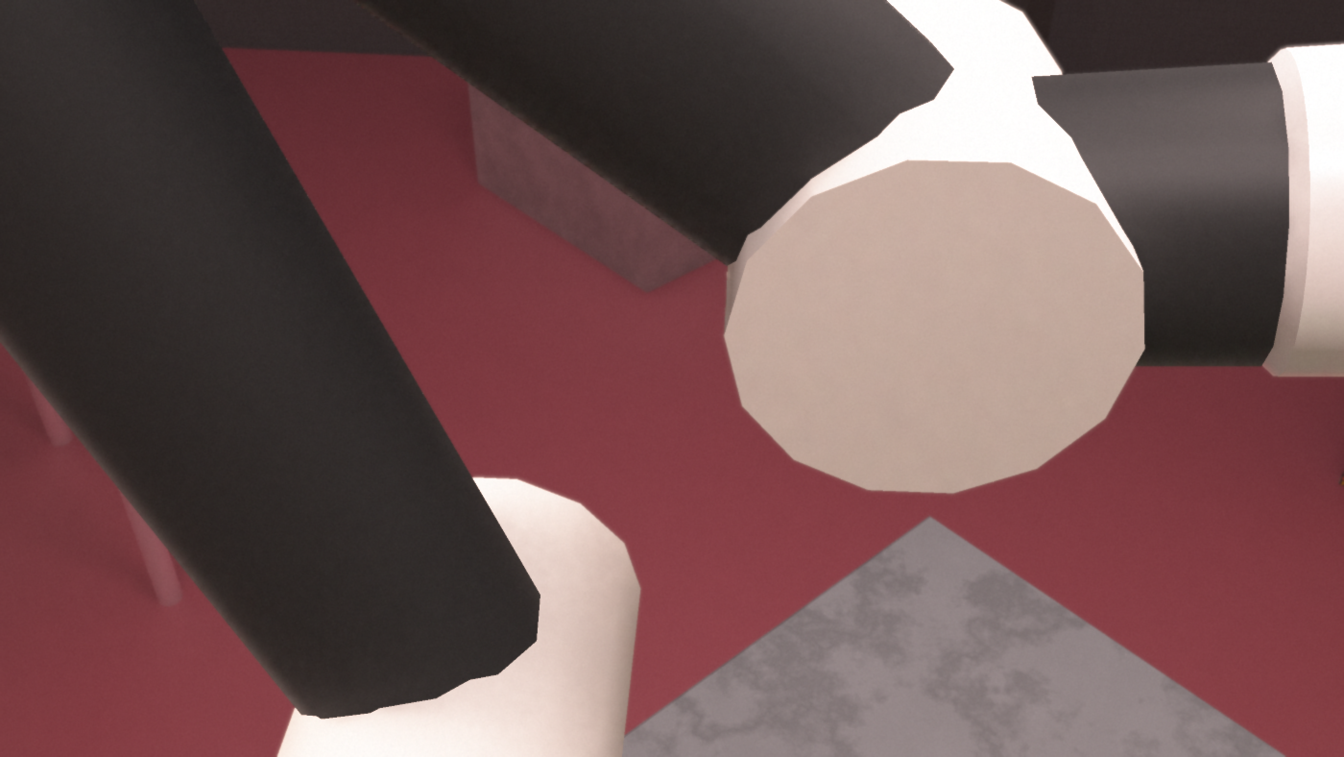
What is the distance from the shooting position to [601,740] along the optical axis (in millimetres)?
295

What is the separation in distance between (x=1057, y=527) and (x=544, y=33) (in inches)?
61.26

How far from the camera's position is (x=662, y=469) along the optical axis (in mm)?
1742

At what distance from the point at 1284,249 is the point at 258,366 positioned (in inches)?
7.37

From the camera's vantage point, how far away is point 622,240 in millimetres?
2062

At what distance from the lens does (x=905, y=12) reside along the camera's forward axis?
274 mm

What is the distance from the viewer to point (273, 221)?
228 mm

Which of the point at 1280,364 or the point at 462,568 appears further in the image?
the point at 462,568

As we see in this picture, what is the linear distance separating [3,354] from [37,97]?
1975 millimetres

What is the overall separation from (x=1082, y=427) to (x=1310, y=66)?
79 mm

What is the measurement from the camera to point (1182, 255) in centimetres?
23.9

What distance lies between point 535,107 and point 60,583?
156.1 centimetres

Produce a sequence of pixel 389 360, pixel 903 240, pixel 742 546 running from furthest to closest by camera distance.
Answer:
pixel 742 546 → pixel 389 360 → pixel 903 240

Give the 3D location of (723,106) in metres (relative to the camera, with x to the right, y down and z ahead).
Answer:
(0.009, -0.047, 0.222)

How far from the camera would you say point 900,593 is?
56.0cm

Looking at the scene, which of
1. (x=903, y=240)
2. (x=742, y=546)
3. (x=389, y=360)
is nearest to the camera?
(x=903, y=240)

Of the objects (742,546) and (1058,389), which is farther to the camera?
(742,546)

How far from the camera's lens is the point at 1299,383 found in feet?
6.216

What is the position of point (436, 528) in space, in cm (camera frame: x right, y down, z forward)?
(-4.9, 3.1, 26.6)

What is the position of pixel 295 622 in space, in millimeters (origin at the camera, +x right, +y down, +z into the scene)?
(-76, 49, 258)

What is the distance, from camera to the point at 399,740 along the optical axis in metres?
0.268

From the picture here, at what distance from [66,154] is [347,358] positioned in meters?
0.063

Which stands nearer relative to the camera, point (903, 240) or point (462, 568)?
point (903, 240)
